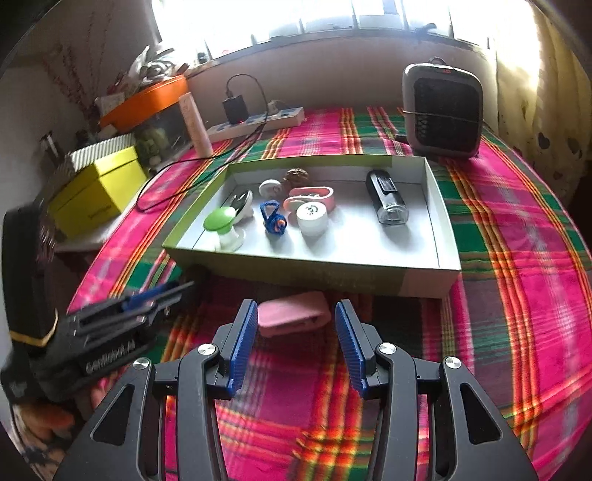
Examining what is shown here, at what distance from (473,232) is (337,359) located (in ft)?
0.56

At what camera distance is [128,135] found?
0.40 metres

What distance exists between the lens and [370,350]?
76 mm

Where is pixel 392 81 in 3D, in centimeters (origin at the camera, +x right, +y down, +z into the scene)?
(25.5, -43.2, 43.0)

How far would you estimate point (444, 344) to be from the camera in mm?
117

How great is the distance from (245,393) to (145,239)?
25.6 cm

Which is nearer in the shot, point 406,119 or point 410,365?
point 410,365

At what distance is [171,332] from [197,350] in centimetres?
12.0

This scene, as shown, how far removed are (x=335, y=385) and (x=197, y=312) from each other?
12.6 cm

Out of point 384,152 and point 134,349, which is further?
point 384,152

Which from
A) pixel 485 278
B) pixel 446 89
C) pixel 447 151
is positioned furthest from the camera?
pixel 447 151

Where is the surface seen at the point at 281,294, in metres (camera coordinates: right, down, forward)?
(-0.010, 0.035, 0.172)

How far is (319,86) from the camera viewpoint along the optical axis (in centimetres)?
48.6

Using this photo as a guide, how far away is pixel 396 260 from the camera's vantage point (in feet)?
0.55

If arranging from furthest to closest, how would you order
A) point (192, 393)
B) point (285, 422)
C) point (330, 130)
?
point (330, 130)
point (285, 422)
point (192, 393)

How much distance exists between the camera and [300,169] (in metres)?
0.24

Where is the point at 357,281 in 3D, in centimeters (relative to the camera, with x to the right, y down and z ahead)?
(4.2, 2.2, 14.6)

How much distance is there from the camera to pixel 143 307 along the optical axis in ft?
0.40

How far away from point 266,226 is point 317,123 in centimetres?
33.1

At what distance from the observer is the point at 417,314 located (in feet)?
0.45

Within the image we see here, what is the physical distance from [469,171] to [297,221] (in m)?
0.24

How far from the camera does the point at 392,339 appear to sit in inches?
5.13

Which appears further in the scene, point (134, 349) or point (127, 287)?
point (127, 287)
